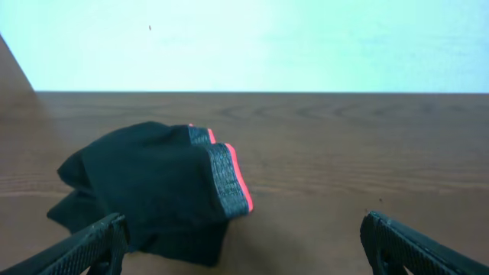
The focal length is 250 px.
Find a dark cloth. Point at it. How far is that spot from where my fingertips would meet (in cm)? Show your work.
Where the fingertips would meet: pixel (243, 225), depth ≈ 9.5 cm
Dark cloth: pixel (153, 174), depth ≈ 31.0 cm
Ahead = object depth - fingertip depth = 31.0 - 9.5 = 21.5 cm
Right of the fingertips ≈ -11.4 cm
Down from the fingertips ≈ 1.2 cm
Total distance = sqrt(ahead^2 + right^2 + down^2) = sqrt(21.5^2 + (-11.4)^2 + 1.2^2) = 24.4 cm
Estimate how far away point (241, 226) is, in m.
0.380
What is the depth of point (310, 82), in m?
0.687
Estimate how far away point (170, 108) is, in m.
0.622
